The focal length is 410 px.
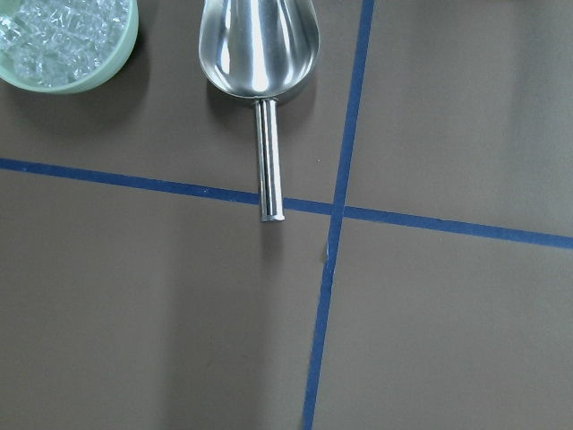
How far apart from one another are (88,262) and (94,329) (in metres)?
0.060

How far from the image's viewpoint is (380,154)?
35.9cm

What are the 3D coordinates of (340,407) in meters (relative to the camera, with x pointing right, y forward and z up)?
(0.046, 0.357, -0.167)

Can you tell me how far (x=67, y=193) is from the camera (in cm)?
37.5

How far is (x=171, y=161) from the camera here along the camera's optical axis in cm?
37.0

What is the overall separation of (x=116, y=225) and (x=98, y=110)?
0.105 metres

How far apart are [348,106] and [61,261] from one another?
0.960 ft

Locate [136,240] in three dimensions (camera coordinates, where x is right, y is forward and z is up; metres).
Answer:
(-0.135, 0.371, -0.024)

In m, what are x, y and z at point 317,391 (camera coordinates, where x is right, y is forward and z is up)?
(0.026, 0.359, -0.154)

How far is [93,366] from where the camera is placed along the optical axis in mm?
371

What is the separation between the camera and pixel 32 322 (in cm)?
37.5

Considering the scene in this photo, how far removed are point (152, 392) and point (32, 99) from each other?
0.288 m

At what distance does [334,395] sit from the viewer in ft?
1.174

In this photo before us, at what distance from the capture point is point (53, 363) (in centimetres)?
37.3

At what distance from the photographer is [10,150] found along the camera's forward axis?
380 mm

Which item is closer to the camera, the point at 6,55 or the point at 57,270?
the point at 6,55

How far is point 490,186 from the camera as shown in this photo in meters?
0.353

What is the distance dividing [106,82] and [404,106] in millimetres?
266

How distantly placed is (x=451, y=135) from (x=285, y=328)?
220mm
